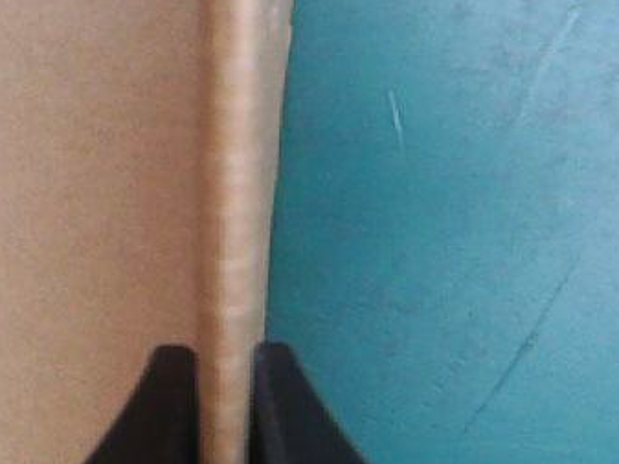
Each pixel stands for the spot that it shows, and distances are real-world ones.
<question>Quick check: how far is the spot at pixel [427, 138] from the spot at pixel [524, 74]?</question>
<answer>2.1 centimeters</answer>
<question>Please report the distance between the lens and the spot at pixel [289, 373].
A: 17.9 centimeters
B: 11.2 centimeters</question>
<answer>B</answer>
<question>i need the depth for the spot at pixel [522, 101]
A: 10.5 centimeters
B: 17.3 centimeters</question>
<answer>B</answer>
<question>Give me the range from the camera to the spot at pixel [125, 342].
A: 63.0 centimeters
B: 33.7 centimeters
C: 18.0 centimeters
D: 9.6 centimeters</question>
<answer>C</answer>
<question>Distance of the spot at pixel [272, 408] from the lens?
A: 10.1 centimeters
B: 16.1 centimeters</question>
<answer>A</answer>
<question>How far are the spot at pixel [289, 373] and the spot at pixel [272, 408] from each other?</question>
<answer>1.1 centimeters</answer>
<question>Tell me the distance from the camera to the spot at pixel [76, 35].
A: 16.1 centimeters
B: 24.6 centimeters</question>
<answer>A</answer>
<question>Tell me if the spot at pixel [427, 138] is nearer to the camera than 40 centimeters.
A: Yes
B: No</question>
<answer>A</answer>
